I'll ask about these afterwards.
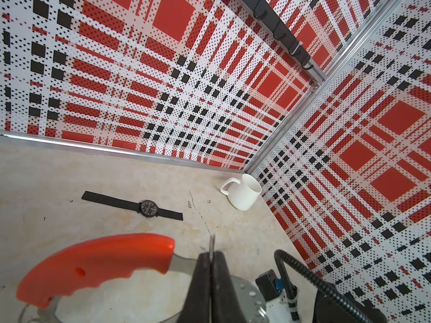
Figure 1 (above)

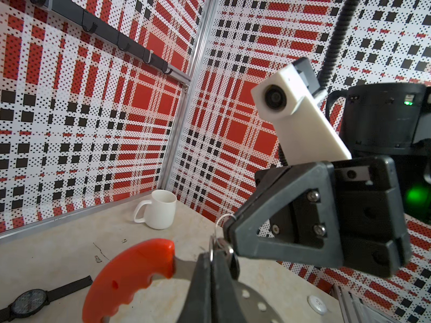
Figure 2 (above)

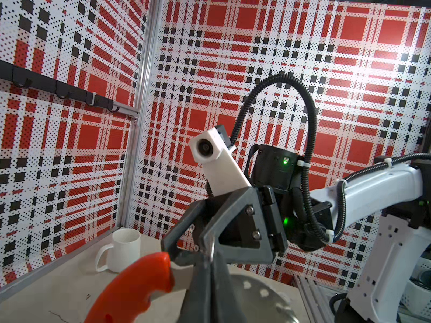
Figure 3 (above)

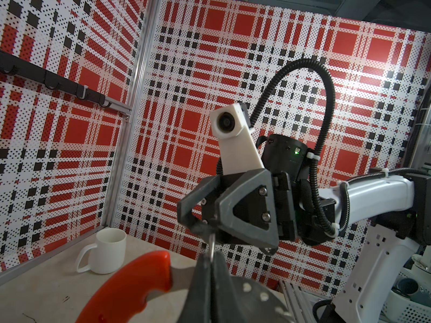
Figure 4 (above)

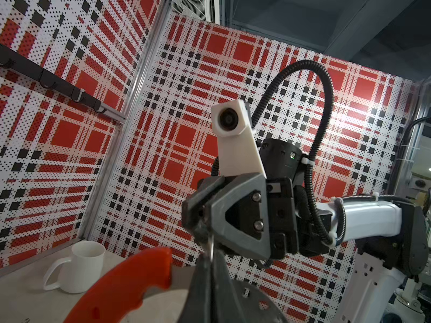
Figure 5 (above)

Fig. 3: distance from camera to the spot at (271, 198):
0.191 m
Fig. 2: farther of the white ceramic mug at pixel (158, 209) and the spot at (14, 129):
the white ceramic mug at pixel (158, 209)
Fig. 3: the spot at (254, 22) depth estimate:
0.668 m
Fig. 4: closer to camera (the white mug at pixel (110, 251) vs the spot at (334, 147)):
the white mug at pixel (110, 251)
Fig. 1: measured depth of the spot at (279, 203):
0.776 m
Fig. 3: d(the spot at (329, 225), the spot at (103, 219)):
0.765 m
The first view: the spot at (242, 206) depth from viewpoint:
0.602 m
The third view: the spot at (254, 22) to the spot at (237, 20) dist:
0.062 m
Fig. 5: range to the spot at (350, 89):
0.695 m
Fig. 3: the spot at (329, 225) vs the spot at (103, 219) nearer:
the spot at (329, 225)
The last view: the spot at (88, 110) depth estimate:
0.562 m
